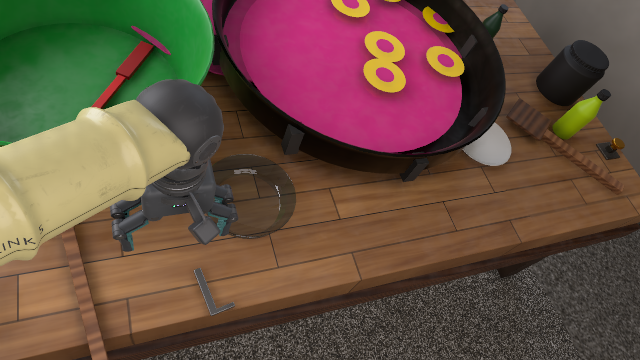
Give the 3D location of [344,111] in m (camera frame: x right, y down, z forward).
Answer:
(0.069, -0.192, 1.258)

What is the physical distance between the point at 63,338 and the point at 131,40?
0.781m

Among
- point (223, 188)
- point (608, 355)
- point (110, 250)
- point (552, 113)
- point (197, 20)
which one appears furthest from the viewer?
point (608, 355)

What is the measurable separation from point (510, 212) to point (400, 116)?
0.417 metres

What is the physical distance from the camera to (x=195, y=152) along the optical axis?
1.356 feet

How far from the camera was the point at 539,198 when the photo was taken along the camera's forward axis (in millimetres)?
1344

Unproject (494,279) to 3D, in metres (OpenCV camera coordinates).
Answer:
(0.786, 0.448, 2.022)

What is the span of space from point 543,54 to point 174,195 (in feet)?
5.630

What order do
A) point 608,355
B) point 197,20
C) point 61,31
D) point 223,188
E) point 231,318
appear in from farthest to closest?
1. point 608,355
2. point 61,31
3. point 197,20
4. point 231,318
5. point 223,188

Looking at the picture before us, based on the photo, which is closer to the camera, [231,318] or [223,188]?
[223,188]

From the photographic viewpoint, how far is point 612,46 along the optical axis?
2.508 meters

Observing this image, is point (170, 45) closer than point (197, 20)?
No

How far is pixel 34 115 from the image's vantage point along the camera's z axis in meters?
1.030

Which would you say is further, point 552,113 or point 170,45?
point 552,113

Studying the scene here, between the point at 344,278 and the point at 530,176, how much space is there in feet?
2.378

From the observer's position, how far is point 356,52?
1402 mm

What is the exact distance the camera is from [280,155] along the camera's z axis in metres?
1.171

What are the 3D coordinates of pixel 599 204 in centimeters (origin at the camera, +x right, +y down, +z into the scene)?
(87.3, 7.6, 140.2)

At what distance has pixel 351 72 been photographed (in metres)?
1.349

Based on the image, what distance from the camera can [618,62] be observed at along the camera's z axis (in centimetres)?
248.8

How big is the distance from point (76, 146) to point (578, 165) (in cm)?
152.6

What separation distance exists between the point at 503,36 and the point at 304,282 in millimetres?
1317

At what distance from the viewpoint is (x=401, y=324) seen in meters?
1.791
